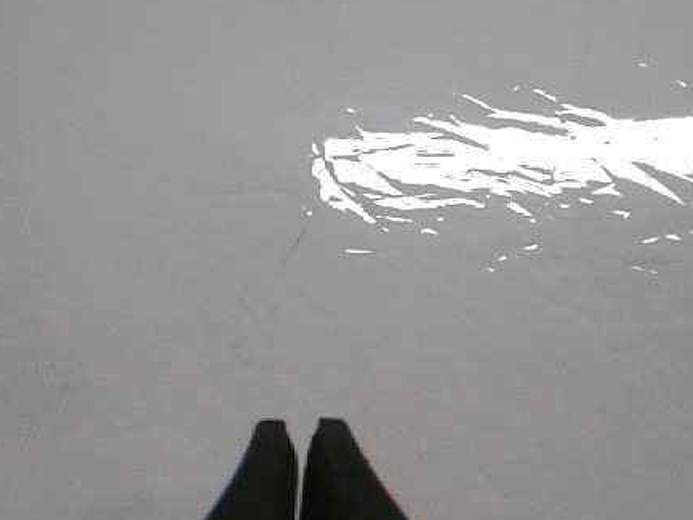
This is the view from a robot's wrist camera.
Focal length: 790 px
The depth of pixel [552, 157] is 0.32 m.
The depth of pixel [173, 455] is 0.27 m.
The depth of pixel [143, 92] is 0.31 m.
The depth of pixel [252, 127] is 0.31 m.
The depth of pixel [276, 127] is 0.31 m.
The depth of pixel [584, 308] is 0.29 m.
Along the camera's viewing axis, pixel [519, 167] is 0.31 m out.
Going straight from pixel [173, 455] to pixel [252, 127] covers 0.13 m.
